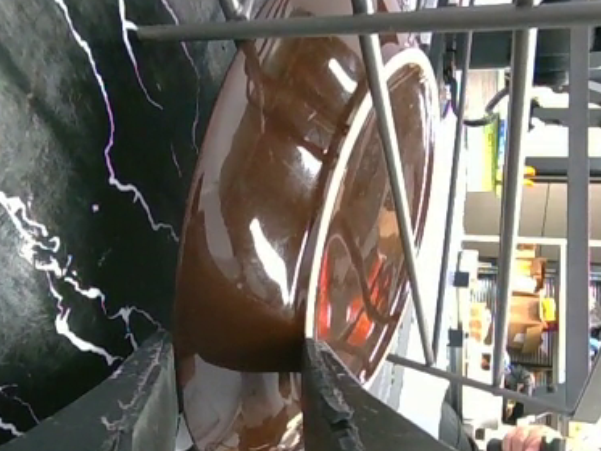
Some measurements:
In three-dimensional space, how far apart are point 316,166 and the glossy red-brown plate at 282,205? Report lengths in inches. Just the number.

0.5

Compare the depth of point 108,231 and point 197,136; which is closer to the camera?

point 108,231

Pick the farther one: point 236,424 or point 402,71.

point 402,71

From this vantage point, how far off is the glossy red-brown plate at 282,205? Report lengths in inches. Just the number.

5.3

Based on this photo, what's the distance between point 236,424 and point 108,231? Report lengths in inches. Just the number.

2.1

